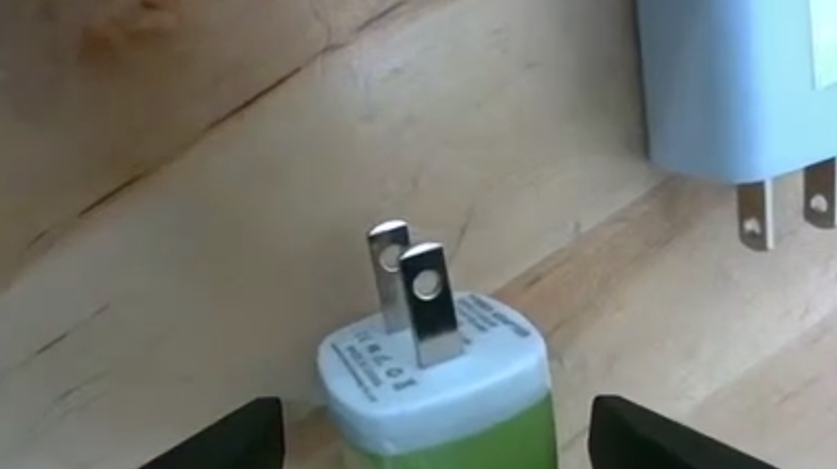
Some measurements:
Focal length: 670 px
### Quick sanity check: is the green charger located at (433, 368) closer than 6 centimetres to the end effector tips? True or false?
True

